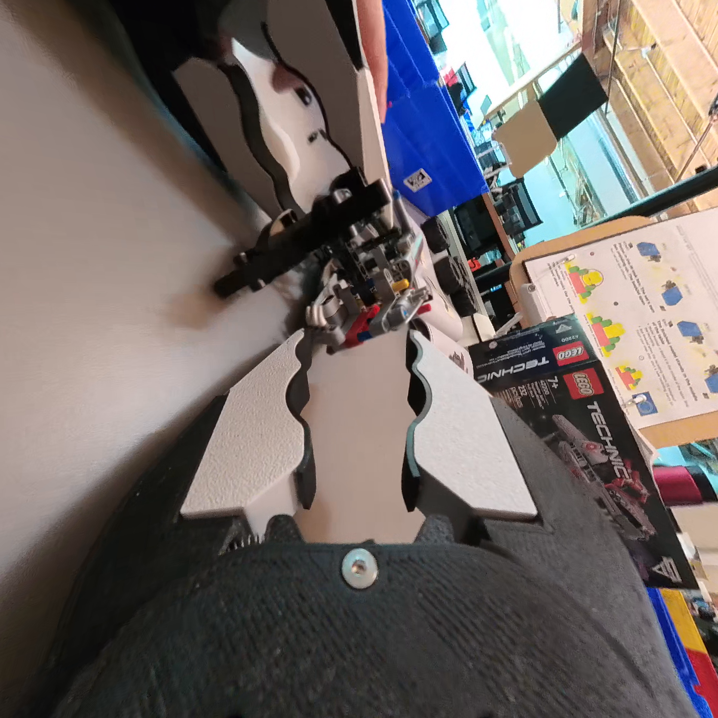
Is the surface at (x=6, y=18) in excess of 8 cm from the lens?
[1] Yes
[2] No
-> 1
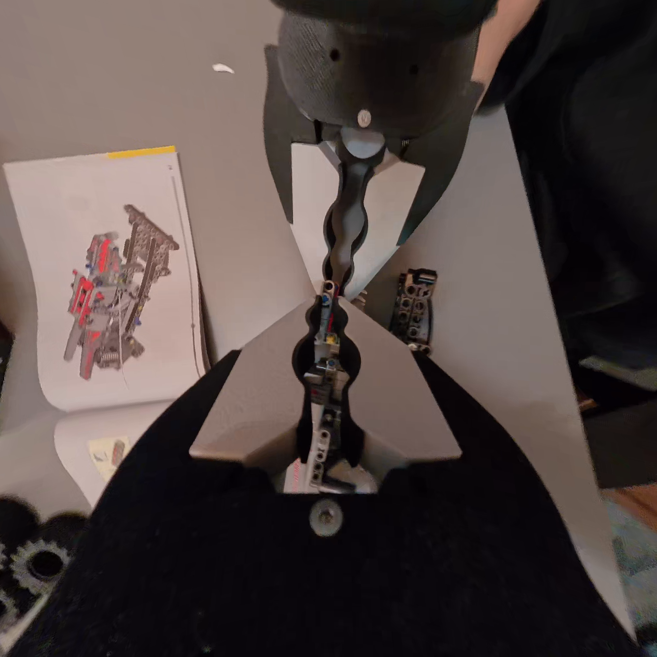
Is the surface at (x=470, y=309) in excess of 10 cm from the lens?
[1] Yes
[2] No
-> 1
